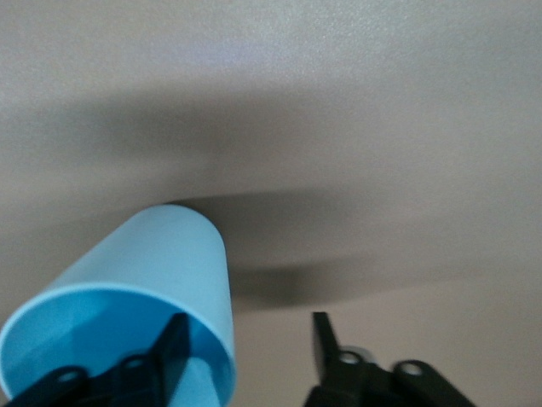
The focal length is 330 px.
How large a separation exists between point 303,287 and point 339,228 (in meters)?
0.04

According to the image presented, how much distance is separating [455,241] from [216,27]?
0.540 feet

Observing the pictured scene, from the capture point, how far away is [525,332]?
0.21m

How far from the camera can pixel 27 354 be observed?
0.384 feet

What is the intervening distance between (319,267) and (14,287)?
175 millimetres

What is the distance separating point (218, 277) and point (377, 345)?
132 millimetres

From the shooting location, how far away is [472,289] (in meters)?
0.19

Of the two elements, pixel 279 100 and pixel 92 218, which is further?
pixel 92 218

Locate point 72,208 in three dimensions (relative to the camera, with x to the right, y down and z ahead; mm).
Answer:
(-103, 3, 172)

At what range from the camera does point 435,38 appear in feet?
0.47

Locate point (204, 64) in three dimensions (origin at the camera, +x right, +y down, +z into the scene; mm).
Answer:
(-30, -62, 148)

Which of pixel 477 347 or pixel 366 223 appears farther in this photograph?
pixel 477 347

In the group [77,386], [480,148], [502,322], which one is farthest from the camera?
[502,322]

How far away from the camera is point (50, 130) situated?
15.7 cm

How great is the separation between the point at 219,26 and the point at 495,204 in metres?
0.17

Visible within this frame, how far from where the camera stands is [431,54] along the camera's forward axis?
0.15 meters

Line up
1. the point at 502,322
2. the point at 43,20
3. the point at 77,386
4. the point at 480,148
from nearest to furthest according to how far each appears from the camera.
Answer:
the point at 77,386
the point at 43,20
the point at 480,148
the point at 502,322

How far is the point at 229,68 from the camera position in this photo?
0.486 feet

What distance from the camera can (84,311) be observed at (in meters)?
0.15

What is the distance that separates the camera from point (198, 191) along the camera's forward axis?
170 millimetres

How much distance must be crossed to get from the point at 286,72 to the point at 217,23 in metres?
0.04

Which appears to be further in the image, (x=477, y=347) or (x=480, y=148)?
(x=477, y=347)

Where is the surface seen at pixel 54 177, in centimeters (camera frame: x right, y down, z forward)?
(-10.9, -1.3, 16.6)
